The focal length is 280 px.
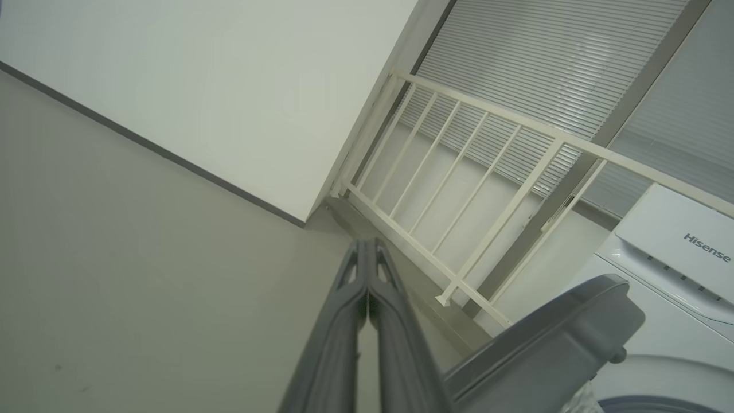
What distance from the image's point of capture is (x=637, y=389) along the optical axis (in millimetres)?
364

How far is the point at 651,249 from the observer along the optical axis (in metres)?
0.371

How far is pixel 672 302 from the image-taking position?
1.148ft

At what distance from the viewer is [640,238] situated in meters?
0.382

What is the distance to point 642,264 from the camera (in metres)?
0.377

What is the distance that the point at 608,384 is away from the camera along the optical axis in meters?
0.387

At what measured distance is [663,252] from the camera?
1.195 feet

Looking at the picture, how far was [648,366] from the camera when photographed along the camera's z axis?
358mm

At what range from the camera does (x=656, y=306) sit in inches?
14.12
